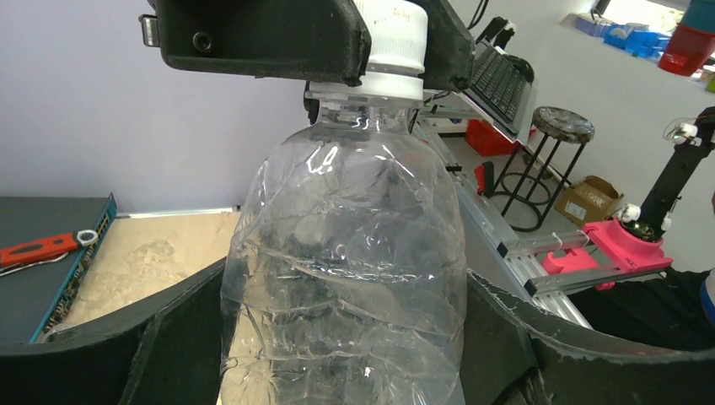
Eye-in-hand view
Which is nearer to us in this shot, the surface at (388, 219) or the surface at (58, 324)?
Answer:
That would be the surface at (388, 219).
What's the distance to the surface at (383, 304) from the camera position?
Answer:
Looks like 9.2 centimeters.
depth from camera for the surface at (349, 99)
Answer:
9.2 centimeters from the camera.
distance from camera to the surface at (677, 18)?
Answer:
That's 223.7 centimeters.
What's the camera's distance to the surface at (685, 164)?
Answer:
76.3 centimeters or so.
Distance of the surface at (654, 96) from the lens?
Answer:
The surface at (654, 96) sits about 214.7 centimeters away.
